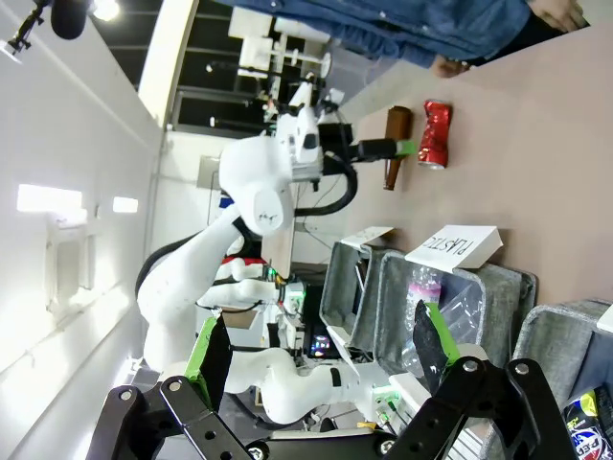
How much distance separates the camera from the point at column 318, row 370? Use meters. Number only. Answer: 0.932
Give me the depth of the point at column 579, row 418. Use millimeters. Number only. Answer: 234
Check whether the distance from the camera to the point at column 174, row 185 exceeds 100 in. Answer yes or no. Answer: Yes.
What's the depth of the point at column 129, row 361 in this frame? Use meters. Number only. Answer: 4.482
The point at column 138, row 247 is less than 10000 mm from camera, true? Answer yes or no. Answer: Yes.
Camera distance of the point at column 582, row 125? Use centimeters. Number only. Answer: 31.8
